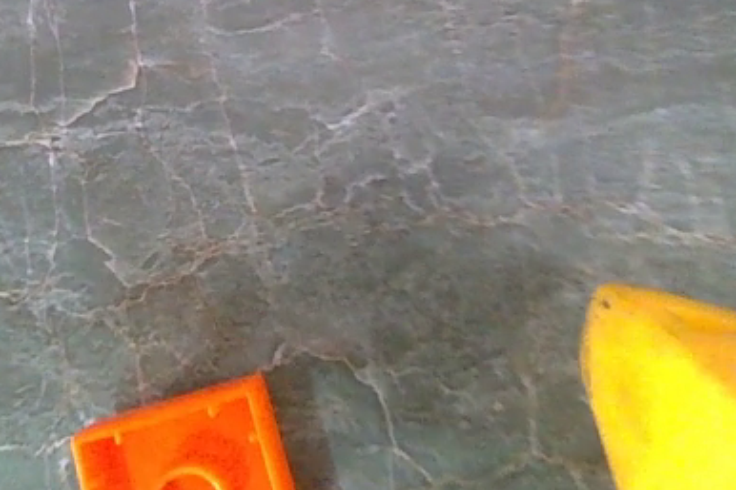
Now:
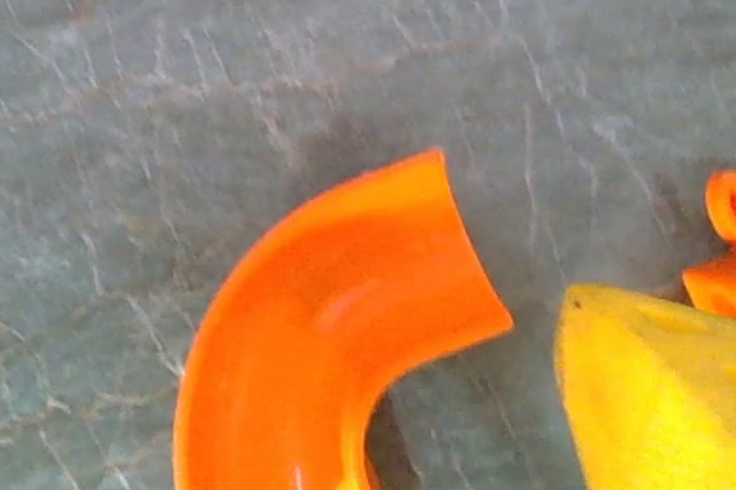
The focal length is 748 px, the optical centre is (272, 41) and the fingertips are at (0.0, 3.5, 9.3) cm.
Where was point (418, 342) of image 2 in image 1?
out of view
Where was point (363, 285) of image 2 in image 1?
out of view
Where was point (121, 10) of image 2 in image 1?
[603, 118]
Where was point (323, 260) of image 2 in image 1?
out of view
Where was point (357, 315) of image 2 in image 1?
out of view
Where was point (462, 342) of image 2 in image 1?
out of view
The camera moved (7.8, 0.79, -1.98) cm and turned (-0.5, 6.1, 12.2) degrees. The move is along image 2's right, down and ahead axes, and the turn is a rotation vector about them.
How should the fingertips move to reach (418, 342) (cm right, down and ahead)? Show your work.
Match in image 1: out of view, so can't triangulate
Depth ≈ 12.5 cm
Right of the camera = (x - centre x) * depth / focal length = (418 - 272) * 12.5 / 748 = 2.4 cm
Down from the camera = (y - centre y) * depth / focal length = (342 - 41) * 12.5 / 748 = 5.0 cm
Offset = (right, down, depth) - fingertips = (2.4, 5.0, 12.5) - (0.0, 3.5, 9.3) = (2.4, 1.5, 3.2) cm
Between the fingers? no
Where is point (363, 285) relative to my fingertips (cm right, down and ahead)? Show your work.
Match in image 1: out of view, so can't triangulate
Depth ≈ 13.1 cm
Right of the camera = (x - centre x) * depth / focal length = (363 - 272) * 13.1 / 748 = 1.6 cm
Down from the camera = (y - centre y) * depth / focal length = (285 - 41) * 13.1 / 748 = 4.3 cm
Offset = (right, down, depth) - fingertips = (1.6, 4.3, 13.1) - (0.0, 3.5, 9.3) = (1.6, 0.8, 3.8) cm
Between the fingers? no
